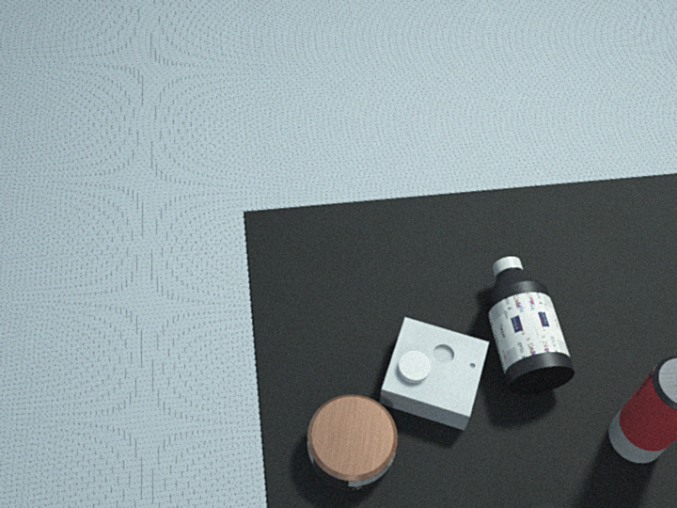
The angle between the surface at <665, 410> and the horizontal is 90 degrees.
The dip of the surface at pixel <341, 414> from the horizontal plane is 0 degrees.
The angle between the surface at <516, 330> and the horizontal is 36 degrees.
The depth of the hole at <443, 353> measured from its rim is 0.005 meters.
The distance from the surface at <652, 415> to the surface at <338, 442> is 0.281 meters.
